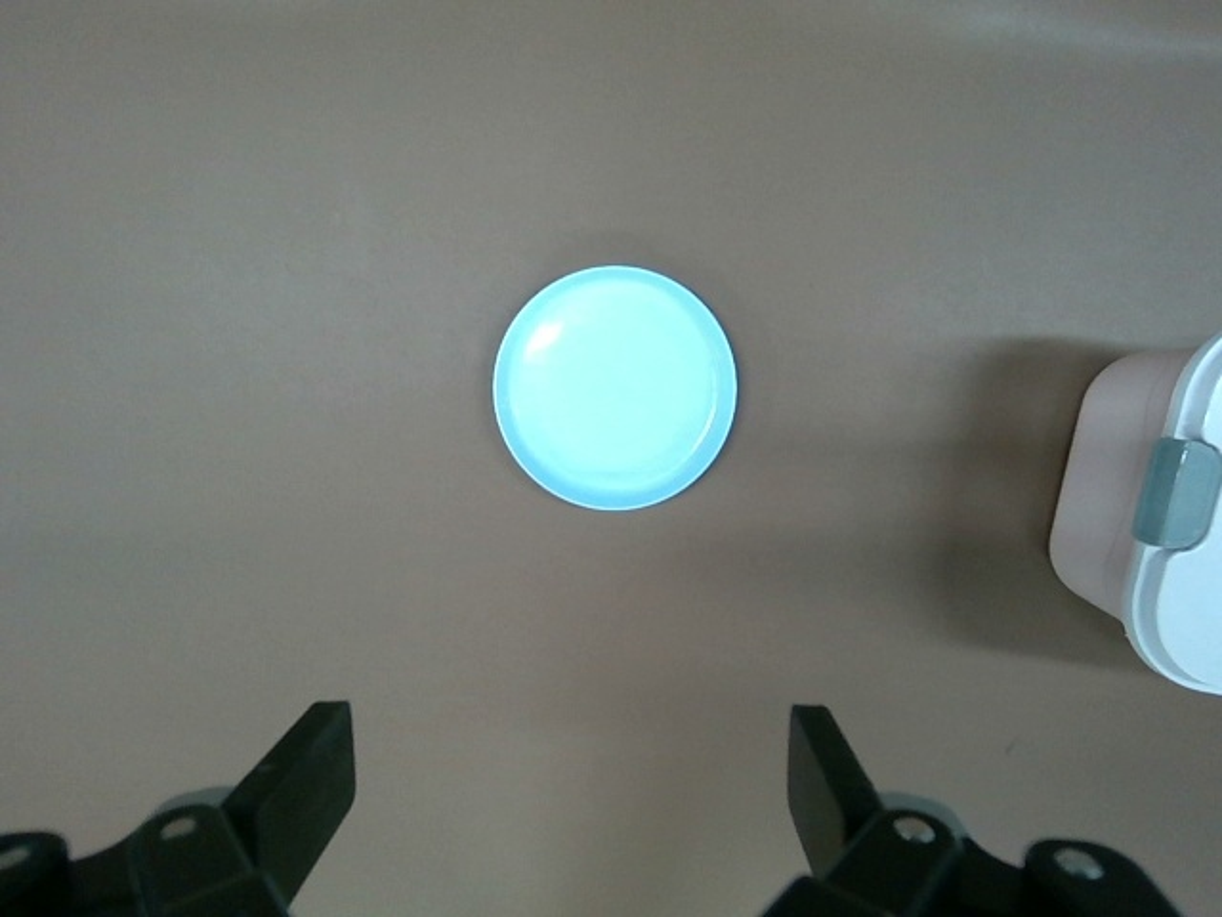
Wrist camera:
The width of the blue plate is 186 mm.
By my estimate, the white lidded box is 438 mm from the camera.
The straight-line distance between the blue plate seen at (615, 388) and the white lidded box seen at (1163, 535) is 371 mm.
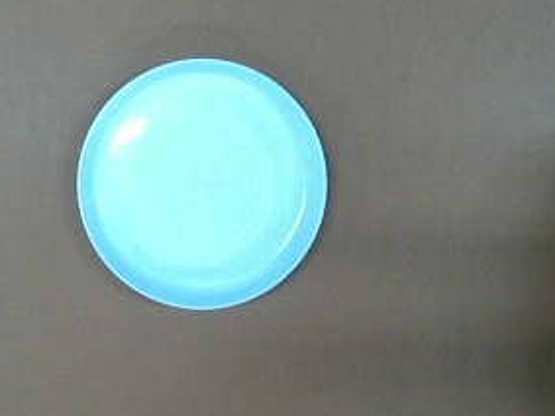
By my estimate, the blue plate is 579 mm from the camera.
